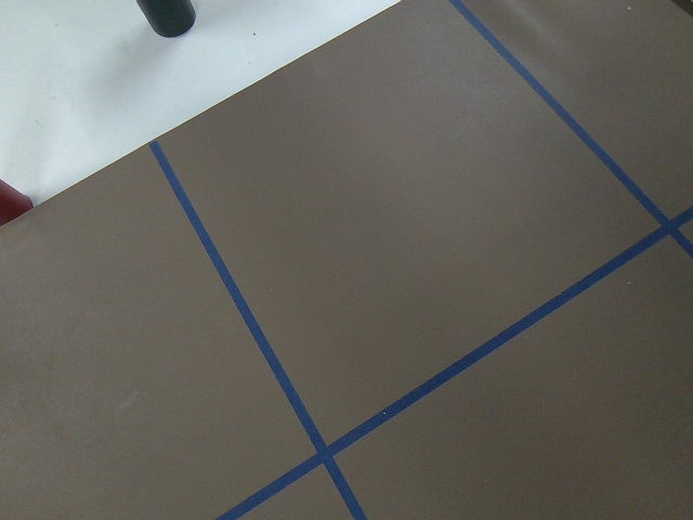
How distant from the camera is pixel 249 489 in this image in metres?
0.458

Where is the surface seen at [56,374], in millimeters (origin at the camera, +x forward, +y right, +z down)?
(509, -294, 113)

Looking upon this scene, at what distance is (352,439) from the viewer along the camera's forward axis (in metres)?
0.464

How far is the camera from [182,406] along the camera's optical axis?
487 mm

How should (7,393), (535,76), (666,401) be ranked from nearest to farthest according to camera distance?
(666,401) < (7,393) < (535,76)

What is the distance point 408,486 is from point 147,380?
0.885 ft

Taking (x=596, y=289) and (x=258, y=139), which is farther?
(x=258, y=139)

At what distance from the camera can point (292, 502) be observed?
0.452 meters

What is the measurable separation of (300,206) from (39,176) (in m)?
0.412

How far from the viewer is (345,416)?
470 mm

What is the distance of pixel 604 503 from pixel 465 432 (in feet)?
0.418

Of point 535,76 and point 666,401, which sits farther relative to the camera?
point 535,76

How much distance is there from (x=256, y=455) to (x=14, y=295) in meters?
0.318

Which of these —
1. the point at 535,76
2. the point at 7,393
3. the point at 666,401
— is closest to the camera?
the point at 666,401

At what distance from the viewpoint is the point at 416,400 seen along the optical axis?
46.9 centimetres

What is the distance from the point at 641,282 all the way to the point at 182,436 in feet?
1.518

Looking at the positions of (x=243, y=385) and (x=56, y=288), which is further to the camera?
(x=56, y=288)

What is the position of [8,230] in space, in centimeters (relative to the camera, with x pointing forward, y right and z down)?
(56.7, -38.3, -3.7)

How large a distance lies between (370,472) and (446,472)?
67 mm

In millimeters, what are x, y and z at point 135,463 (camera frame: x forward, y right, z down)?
(474, -199, 189)

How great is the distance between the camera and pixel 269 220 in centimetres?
54.1

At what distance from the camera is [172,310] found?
0.519 metres

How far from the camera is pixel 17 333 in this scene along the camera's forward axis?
52.7 cm
